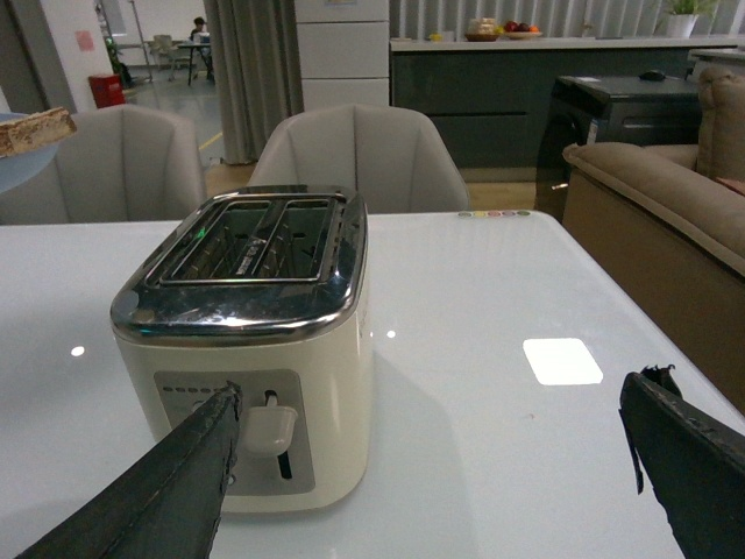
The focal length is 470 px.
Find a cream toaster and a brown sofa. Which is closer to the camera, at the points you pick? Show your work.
Cream toaster: pixel (250, 351), depth ≈ 24.9 cm
Brown sofa: pixel (664, 198), depth ≈ 119.7 cm
Compare the depths: 24.9 < 119.7
Closer: cream toaster
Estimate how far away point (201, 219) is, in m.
0.381
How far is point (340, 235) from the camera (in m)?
0.347
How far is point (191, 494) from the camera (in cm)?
7.9
